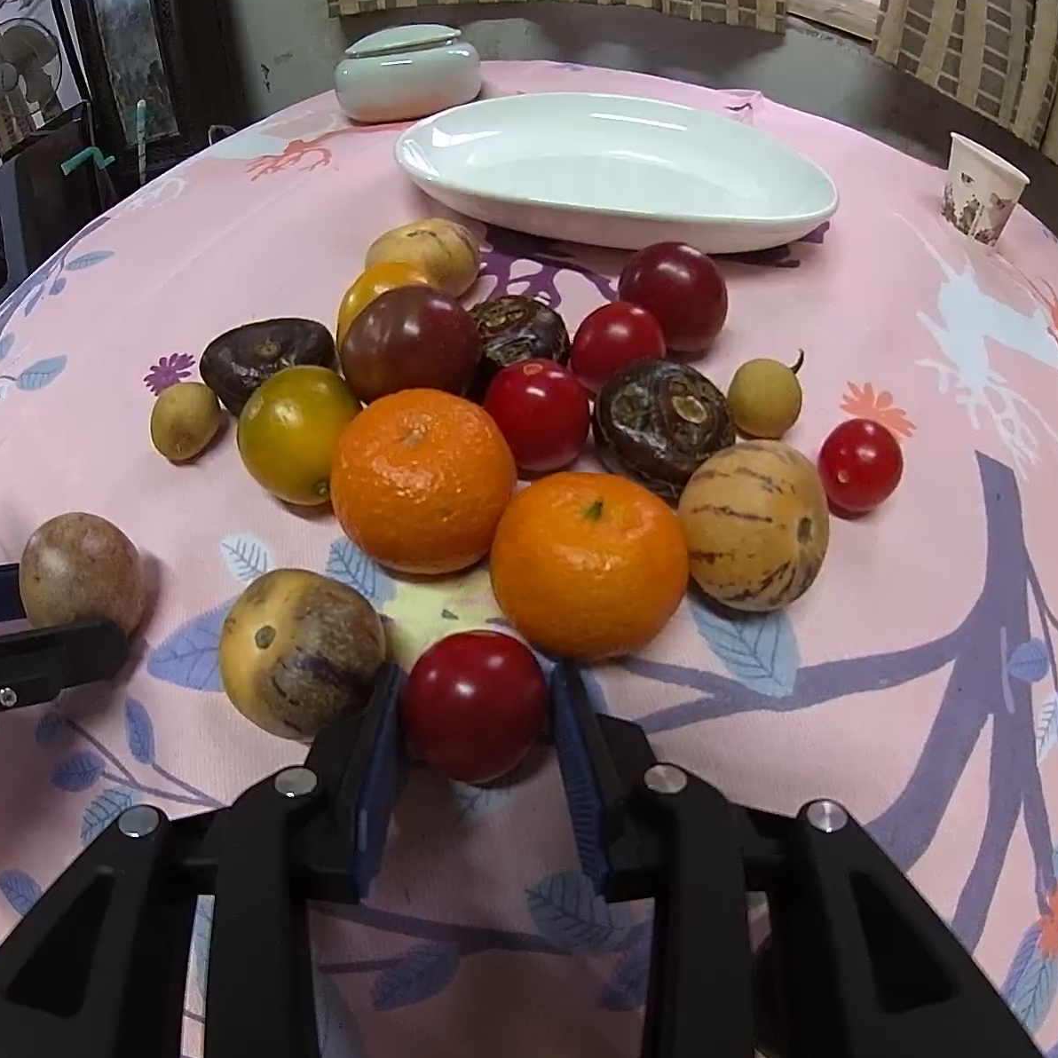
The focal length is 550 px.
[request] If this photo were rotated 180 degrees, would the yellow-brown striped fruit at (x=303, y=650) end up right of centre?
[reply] yes
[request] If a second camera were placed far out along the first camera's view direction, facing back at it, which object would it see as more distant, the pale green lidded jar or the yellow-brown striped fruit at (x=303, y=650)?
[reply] the yellow-brown striped fruit
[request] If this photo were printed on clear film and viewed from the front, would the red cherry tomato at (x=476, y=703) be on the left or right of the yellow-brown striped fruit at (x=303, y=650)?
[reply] right
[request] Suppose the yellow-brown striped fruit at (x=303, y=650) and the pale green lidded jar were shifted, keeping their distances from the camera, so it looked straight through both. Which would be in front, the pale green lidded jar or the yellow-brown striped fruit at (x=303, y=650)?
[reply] the yellow-brown striped fruit
